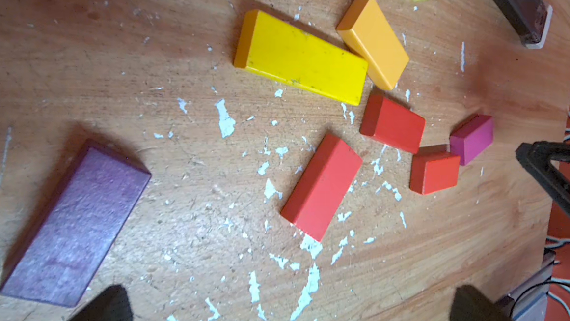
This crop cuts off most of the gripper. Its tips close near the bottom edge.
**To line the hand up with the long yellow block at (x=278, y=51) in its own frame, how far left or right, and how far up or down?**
left: 5mm and up: 36mm

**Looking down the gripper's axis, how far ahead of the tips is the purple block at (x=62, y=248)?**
32mm

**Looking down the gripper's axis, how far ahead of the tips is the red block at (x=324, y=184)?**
109mm

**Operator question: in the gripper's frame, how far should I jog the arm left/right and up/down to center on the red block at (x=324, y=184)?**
right: 23mm and down: 46mm

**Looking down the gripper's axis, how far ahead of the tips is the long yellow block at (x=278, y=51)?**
112mm

